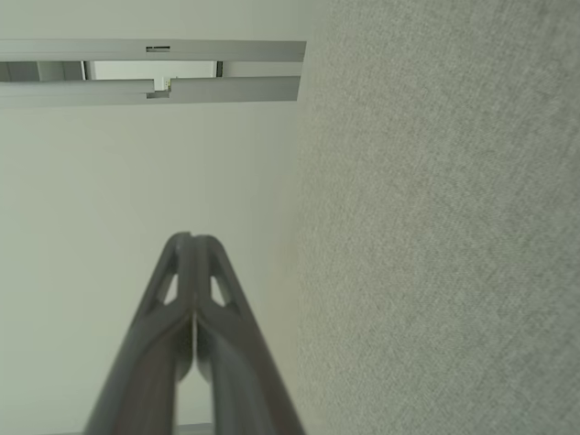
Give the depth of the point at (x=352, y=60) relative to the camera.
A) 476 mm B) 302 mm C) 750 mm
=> B
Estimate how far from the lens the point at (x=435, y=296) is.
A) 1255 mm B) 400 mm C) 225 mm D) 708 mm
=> C
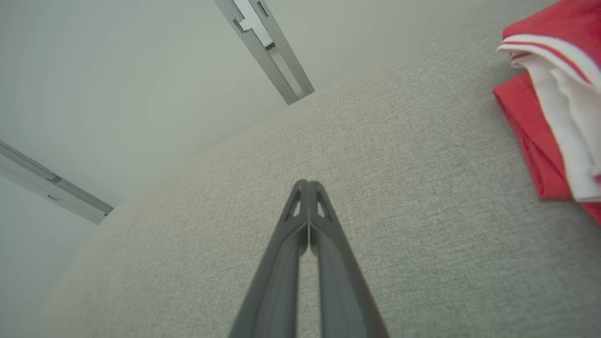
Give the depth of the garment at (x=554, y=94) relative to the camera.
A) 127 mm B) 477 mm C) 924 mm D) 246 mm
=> A
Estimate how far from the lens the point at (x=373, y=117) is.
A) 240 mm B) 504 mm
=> A
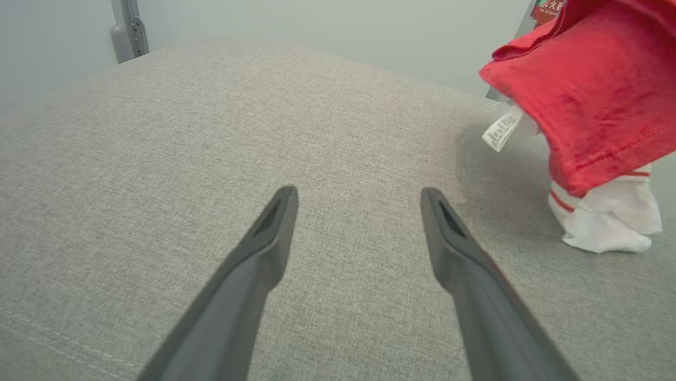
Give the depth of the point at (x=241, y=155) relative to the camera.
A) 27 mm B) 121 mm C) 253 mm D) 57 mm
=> C
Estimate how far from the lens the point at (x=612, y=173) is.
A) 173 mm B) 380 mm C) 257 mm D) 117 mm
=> A
